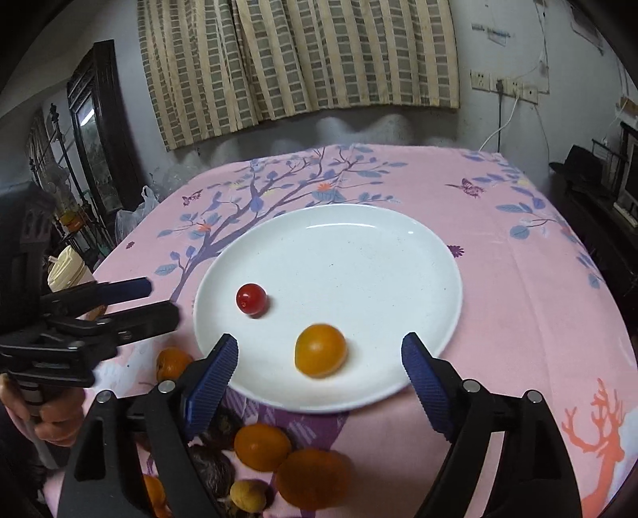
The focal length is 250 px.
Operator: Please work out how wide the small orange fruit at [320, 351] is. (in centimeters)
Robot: Somewhere near 3.8 centimeters.
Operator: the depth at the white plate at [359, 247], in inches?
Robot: The camera is 11.2 inches from the white plate at [359, 247].
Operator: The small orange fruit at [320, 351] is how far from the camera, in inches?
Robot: It's roughly 6.4 inches from the lens.
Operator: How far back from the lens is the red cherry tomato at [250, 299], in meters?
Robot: 0.224 meters.
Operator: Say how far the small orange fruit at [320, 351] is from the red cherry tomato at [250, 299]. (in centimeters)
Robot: Roughly 9.4 centimeters.
